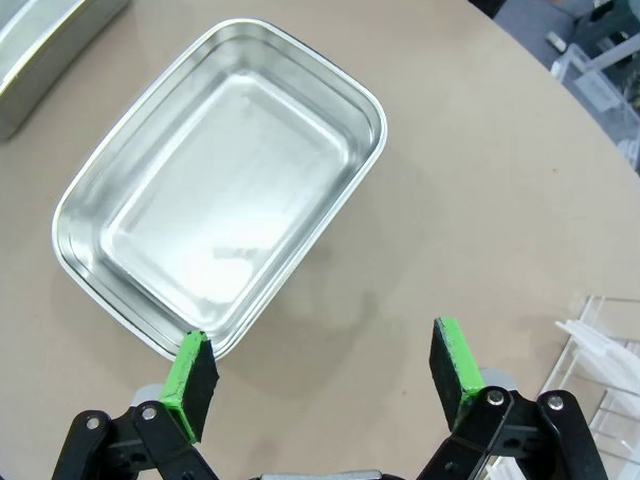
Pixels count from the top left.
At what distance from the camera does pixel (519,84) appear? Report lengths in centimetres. 29.4 cm
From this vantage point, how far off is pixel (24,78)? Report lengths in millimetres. 194 mm
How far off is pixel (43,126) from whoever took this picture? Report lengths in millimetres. 230 mm
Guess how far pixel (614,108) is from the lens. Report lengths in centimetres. 134.0 cm
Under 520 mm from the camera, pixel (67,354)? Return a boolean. true
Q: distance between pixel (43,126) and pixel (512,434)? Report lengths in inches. 13.0 in
